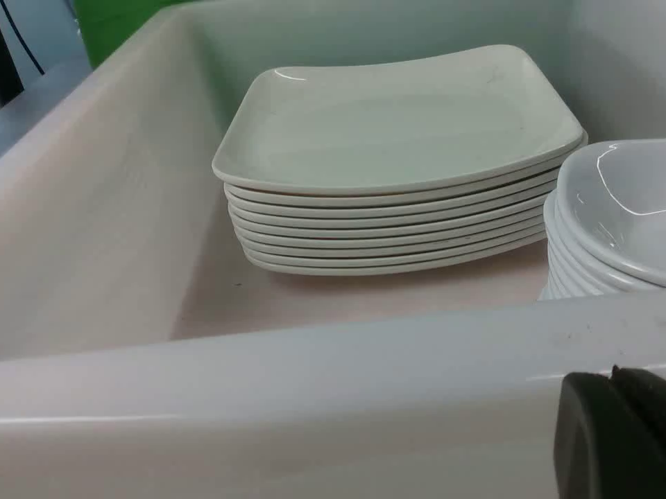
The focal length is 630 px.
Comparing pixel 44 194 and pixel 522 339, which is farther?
pixel 44 194

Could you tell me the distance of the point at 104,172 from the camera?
35.4 cm

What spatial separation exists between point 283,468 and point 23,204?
19.2cm

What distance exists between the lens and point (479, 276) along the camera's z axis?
0.402 metres

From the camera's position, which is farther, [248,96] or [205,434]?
[248,96]

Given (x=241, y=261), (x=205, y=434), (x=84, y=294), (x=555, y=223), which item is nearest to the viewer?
(x=205, y=434)

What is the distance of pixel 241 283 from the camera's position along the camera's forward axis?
435 mm

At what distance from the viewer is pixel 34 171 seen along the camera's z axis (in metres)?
0.290

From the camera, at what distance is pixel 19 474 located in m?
0.152

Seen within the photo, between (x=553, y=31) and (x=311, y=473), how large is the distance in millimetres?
519

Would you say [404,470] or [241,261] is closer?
[404,470]

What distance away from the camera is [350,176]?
390mm

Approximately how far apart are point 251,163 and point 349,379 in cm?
29.9

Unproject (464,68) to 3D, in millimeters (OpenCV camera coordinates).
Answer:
(108, -150, 513)

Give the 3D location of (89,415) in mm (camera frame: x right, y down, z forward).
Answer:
(-54, 37, 142)

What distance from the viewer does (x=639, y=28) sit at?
44.0 cm

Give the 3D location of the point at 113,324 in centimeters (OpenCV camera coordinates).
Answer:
(-11.4, 3.9, 33.5)

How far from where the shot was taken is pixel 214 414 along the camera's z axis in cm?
13.9

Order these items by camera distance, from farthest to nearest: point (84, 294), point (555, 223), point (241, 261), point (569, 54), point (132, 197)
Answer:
point (569, 54) > point (241, 261) > point (132, 197) > point (84, 294) > point (555, 223)

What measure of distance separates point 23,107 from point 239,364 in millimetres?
805

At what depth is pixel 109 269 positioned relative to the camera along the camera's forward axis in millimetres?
340

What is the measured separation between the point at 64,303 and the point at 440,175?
20.8 cm

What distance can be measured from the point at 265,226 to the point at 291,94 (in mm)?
176
